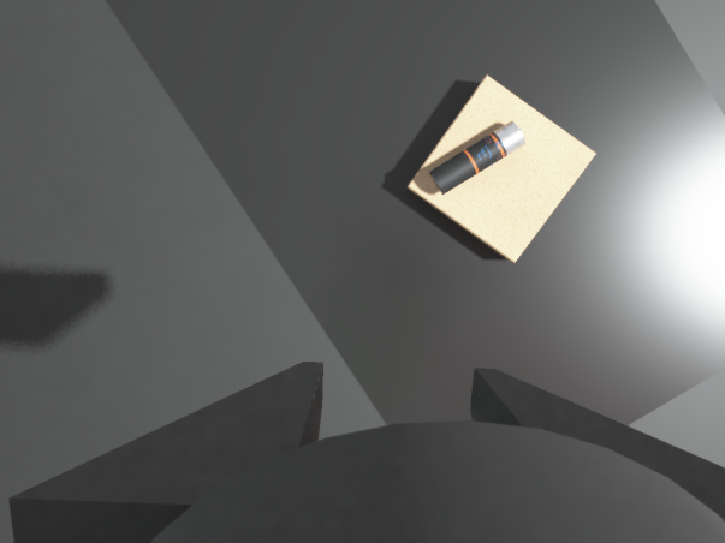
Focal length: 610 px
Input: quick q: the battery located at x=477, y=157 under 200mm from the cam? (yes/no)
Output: No.
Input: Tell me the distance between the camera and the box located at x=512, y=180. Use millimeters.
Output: 328
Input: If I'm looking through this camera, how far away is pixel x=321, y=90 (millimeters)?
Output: 349
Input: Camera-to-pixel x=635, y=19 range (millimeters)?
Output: 336
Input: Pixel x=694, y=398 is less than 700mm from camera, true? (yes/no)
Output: Yes.
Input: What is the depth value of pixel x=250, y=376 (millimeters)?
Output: 367
